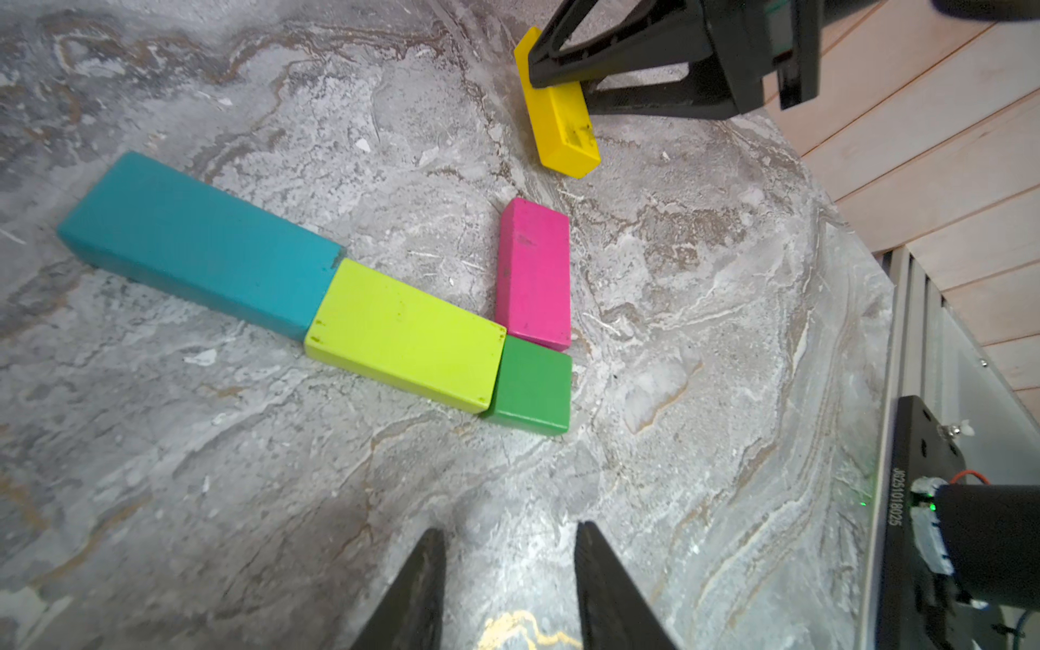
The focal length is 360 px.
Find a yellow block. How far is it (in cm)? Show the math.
Pixel: (563, 134)
Edges: (527, 110), (583, 96)
Size in the image = √((583 - 527)² + (110 - 96)²) = 58 px
True size ≈ 2.7 cm
Depth = focal length · true size / size in the image = 360 · 2.7 / 58 = 16.8 cm
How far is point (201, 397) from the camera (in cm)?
10.2
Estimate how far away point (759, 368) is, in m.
0.22
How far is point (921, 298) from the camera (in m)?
0.38
